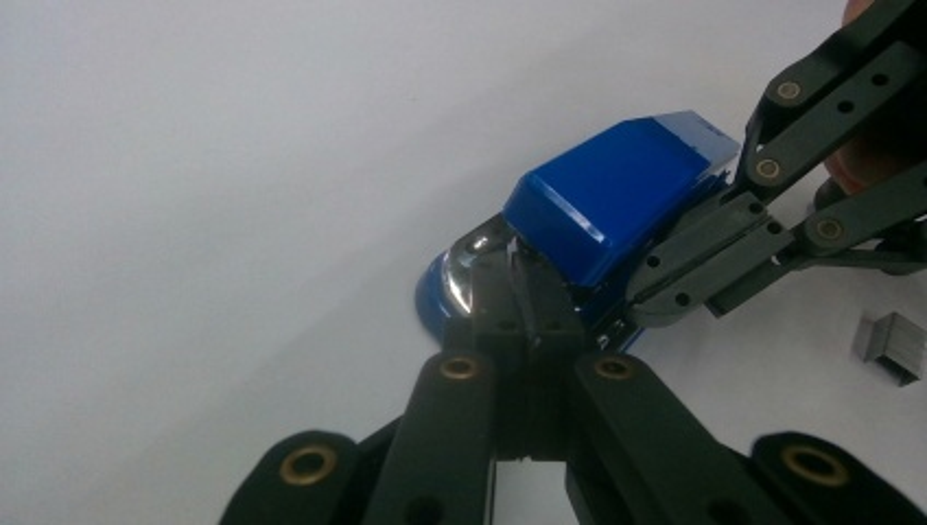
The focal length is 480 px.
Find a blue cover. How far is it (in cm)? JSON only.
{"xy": [587, 208], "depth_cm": 8.6}
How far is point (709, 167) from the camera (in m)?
0.104
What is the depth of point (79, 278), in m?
0.128
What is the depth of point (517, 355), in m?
0.075
